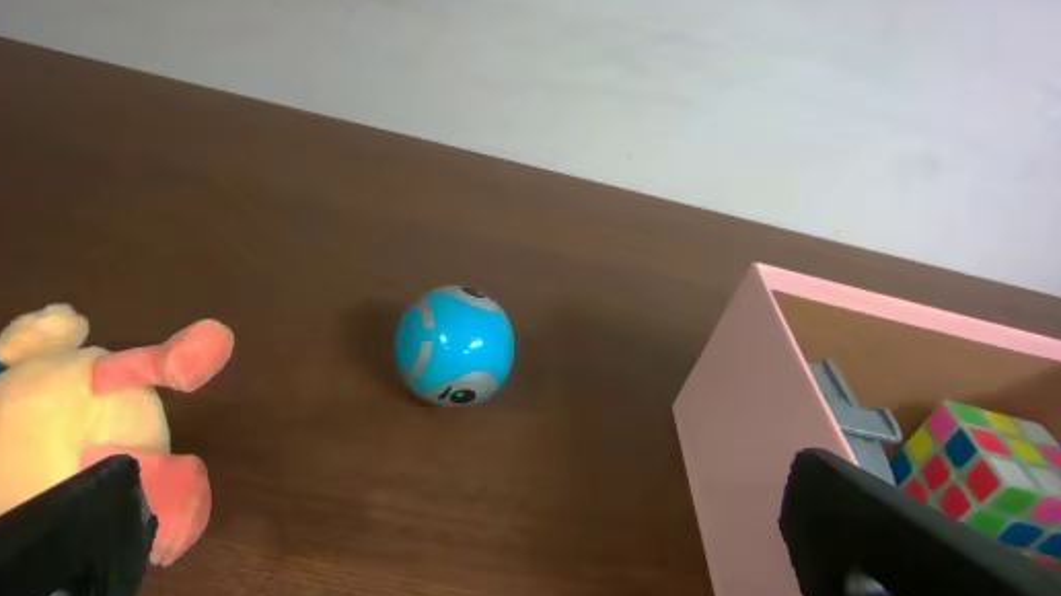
Left/right direction to push the coloured puzzle cube at pixel (994, 477) to the blue ball at pixel (455, 344): left.
For the coloured puzzle cube at pixel (994, 477) versus the blue ball at pixel (455, 344) in the camera frame, the vertical direction is down.
